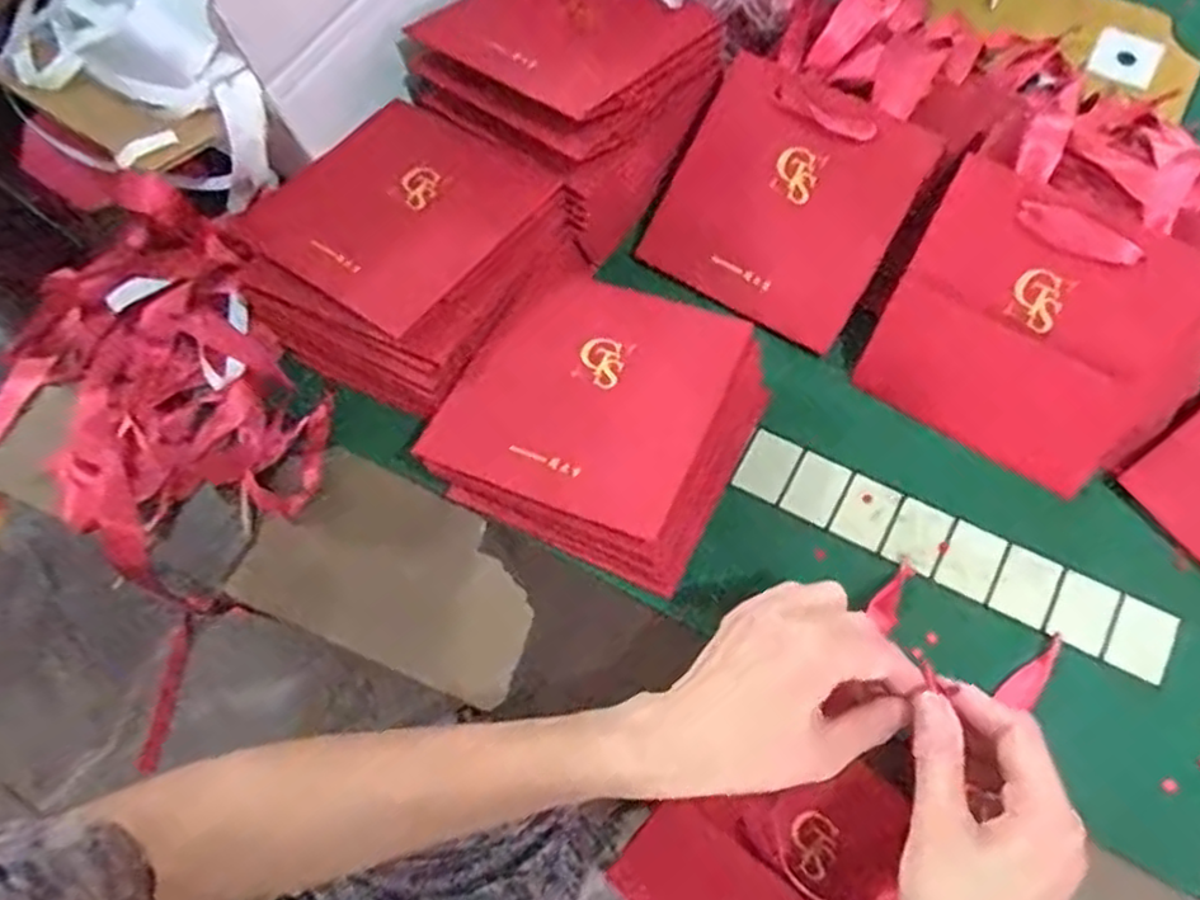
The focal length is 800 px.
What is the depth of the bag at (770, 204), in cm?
49.1
